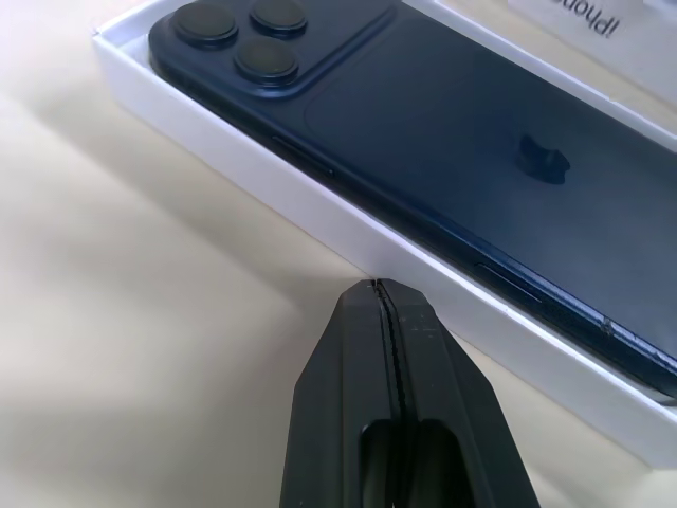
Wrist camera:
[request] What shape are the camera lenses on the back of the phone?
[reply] The camera lenses are round.
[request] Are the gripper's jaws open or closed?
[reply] The jaws are closed, with their tips together.
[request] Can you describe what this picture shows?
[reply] A black gripper points at the side of a white tray-like box holding a dark blue phone, all on a pale surface.
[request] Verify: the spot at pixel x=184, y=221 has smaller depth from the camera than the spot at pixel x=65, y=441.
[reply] no
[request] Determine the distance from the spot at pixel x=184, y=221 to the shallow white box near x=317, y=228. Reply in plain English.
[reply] The distance separating the spot at pixel x=184, y=221 and the shallow white box near x=317, y=228 is roughly 0.033 m.
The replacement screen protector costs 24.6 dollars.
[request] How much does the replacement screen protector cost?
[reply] 24.6 dollars
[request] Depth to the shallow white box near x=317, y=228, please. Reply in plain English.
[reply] Looking through the camera, the shallow white box near x=317, y=228 is about 0.099 m away.
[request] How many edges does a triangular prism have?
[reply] A triangular prism has nine edges.
